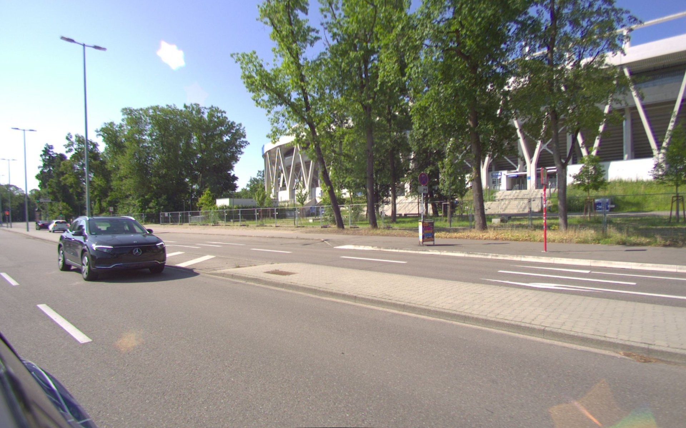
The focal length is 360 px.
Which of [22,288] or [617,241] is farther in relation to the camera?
[617,241]

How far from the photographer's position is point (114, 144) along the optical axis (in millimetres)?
73272

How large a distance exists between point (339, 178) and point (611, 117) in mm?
23079

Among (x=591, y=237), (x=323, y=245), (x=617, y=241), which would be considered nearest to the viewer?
(x=617, y=241)

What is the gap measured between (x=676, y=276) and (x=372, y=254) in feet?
30.3

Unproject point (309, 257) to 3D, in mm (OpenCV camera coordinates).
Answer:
(-1099, 1729, 14137)

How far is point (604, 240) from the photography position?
15209 millimetres

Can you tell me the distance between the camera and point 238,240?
25739mm

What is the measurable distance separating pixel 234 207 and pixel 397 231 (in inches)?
1583

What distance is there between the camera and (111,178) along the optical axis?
7467 cm

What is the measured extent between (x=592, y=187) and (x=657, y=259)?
65.5ft

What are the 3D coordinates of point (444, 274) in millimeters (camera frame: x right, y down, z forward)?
(2841, 1603, 9486)

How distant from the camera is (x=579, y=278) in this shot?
8740 millimetres

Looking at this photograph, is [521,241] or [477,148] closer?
[521,241]

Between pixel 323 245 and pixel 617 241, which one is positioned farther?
pixel 323 245

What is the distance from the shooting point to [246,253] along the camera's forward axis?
1625 centimetres

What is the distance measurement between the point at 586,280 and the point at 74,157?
96.7 metres

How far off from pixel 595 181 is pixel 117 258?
1237 inches

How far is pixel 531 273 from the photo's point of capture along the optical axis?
9486 mm

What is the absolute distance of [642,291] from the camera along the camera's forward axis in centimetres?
720

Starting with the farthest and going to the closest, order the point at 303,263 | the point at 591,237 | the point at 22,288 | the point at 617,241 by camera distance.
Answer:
the point at 591,237
the point at 617,241
the point at 303,263
the point at 22,288

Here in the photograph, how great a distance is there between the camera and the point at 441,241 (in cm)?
1816

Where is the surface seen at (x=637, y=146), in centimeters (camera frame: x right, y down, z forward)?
(5307, -1136, 6312)
